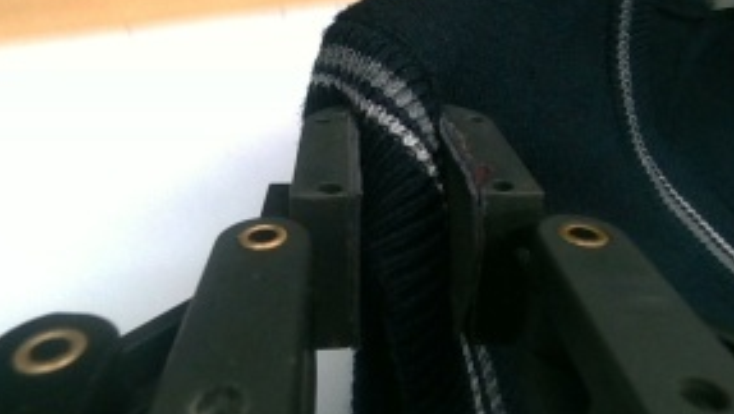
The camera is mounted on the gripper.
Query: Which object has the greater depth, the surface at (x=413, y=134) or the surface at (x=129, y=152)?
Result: The surface at (x=129, y=152).
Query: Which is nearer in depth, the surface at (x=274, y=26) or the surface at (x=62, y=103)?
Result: The surface at (x=62, y=103).
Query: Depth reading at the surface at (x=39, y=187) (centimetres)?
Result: About 21.4 cm.
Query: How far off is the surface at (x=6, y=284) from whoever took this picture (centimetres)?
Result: About 19.0 cm.
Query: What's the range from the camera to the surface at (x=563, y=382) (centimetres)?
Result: About 7.6 cm.
